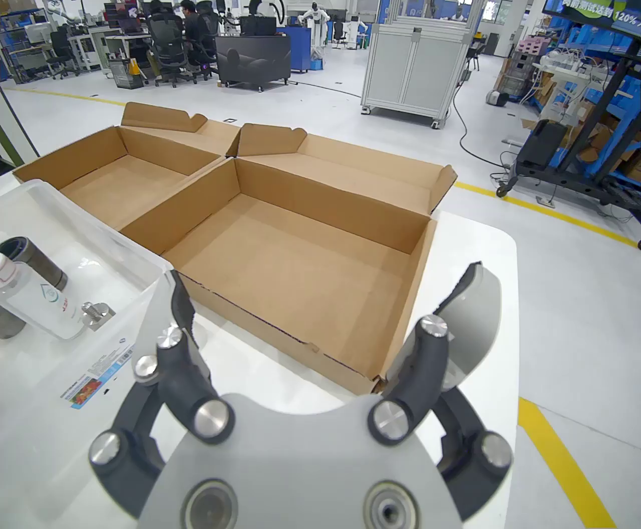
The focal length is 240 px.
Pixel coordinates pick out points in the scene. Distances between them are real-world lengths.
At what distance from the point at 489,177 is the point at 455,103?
223.1 cm

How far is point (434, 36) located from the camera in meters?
2.150

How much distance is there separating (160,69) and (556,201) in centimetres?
520.3

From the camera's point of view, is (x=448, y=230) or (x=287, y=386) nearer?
(x=287, y=386)

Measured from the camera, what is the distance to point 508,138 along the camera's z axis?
2436 millimetres

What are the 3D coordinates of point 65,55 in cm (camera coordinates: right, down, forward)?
(-445.3, -367.3, 389.2)

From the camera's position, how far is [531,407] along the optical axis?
765 mm

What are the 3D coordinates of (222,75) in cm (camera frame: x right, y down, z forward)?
(-129.7, -266.8, 346.7)

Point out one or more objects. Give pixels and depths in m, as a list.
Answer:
- cardboard box (320, 200): 0.368 m

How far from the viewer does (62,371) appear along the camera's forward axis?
0.527 ft

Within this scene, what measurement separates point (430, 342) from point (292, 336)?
14.9 centimetres

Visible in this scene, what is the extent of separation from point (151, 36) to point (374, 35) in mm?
3058

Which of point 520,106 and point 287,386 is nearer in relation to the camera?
point 287,386

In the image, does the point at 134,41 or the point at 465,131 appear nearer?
the point at 465,131

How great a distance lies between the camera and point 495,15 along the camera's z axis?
14.893ft

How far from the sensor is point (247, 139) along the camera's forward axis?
1.338 feet

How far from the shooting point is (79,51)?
397.9cm

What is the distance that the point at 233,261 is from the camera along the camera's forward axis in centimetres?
33.2
